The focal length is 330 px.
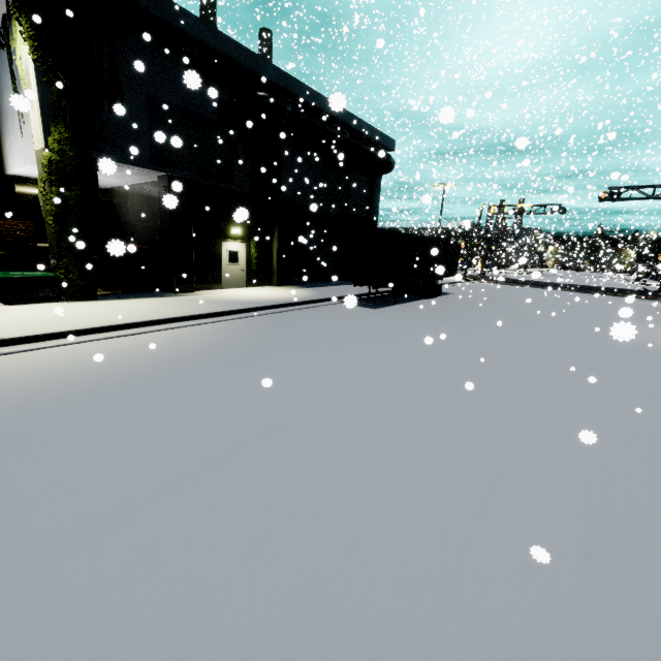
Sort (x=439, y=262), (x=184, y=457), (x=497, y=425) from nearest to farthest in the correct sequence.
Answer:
(x=184, y=457), (x=497, y=425), (x=439, y=262)

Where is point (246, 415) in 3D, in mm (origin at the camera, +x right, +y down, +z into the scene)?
(-1317, 1333, 5172)

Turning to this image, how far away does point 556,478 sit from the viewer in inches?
163

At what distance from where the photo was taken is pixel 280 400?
19.0 feet

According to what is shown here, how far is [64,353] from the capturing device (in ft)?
24.3

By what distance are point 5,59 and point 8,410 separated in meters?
16.5

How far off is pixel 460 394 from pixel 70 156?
1381cm

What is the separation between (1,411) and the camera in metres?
4.89

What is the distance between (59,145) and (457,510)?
14633 mm

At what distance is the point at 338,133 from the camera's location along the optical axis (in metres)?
19.1

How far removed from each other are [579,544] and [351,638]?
241cm

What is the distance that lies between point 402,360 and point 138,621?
22.6 ft

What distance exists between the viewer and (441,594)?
263cm

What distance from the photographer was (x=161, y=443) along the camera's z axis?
14.2 ft

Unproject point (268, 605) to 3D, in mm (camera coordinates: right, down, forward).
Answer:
(-467, 2056, 2469)

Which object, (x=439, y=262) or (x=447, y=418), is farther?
(x=439, y=262)

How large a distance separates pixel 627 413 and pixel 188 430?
7.60 meters

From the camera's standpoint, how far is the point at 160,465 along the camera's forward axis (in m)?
3.92

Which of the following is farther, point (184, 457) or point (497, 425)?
point (497, 425)

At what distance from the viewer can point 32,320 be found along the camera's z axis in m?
8.97

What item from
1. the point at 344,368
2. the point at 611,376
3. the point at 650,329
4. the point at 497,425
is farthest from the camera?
the point at 650,329

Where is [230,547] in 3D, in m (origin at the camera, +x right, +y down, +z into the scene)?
(-0.88, 1.92, 2.92)

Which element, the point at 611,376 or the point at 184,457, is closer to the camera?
the point at 184,457
